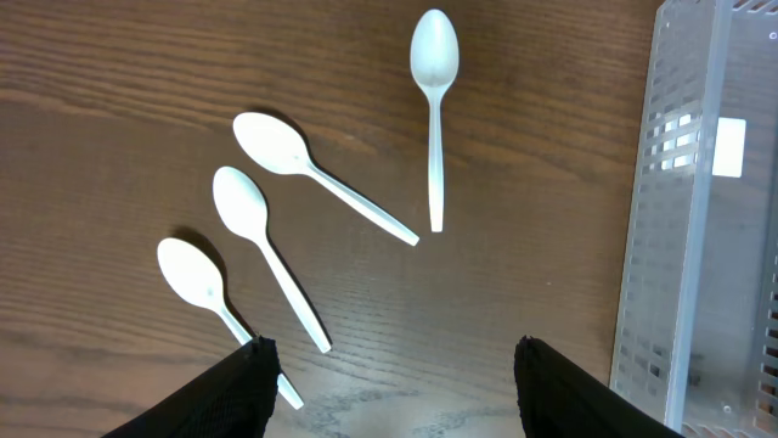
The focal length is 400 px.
Give me the in-plane correction for aiming the gripper at the white spoon at (x=433, y=44).
[A] 32 millimeters left, 60 millimeters down
[B] 32 millimeters right, 60 millimeters up
[C] 32 millimeters left, 60 millimeters up
[D] 32 millimeters right, 60 millimeters down
B
Is the white spoon at (x=433, y=44) beyond where the jaws end up after a 630 millimeters advance along their pointing direction?
[A] No
[B] Yes
A
